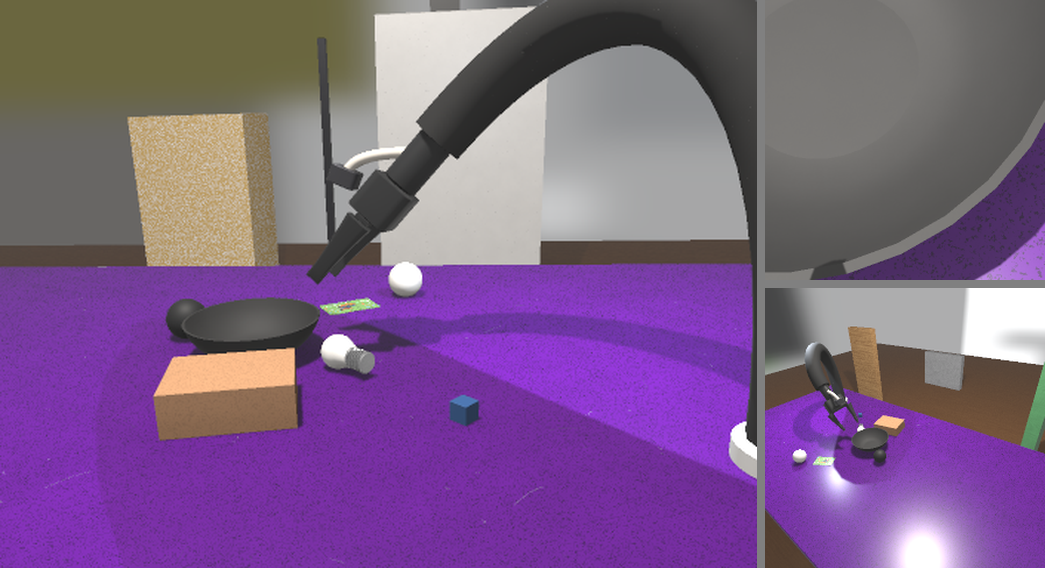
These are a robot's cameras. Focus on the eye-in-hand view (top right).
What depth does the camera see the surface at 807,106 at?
9.1 in
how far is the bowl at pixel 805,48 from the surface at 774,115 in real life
1.2 in
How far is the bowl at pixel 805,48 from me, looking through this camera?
9.5 in
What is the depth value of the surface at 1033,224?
8.3 in
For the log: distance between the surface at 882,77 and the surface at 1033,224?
3.0 in
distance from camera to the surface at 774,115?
9.1 in
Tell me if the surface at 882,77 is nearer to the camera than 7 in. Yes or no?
No
